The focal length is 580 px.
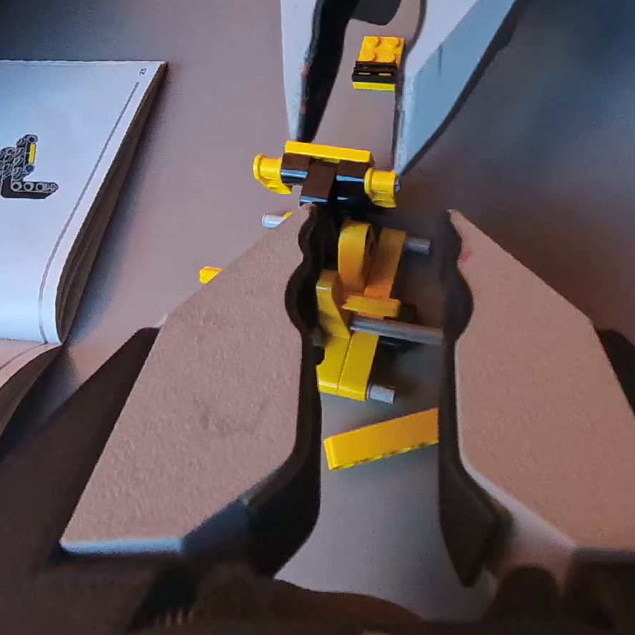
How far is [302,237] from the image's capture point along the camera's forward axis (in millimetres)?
118

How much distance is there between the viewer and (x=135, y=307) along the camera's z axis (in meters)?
0.197

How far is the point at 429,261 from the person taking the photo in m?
0.181

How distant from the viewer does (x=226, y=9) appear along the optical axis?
24.1cm

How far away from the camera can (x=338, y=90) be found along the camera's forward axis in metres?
0.214

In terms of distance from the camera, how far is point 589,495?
0.221 ft

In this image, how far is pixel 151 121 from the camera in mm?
226
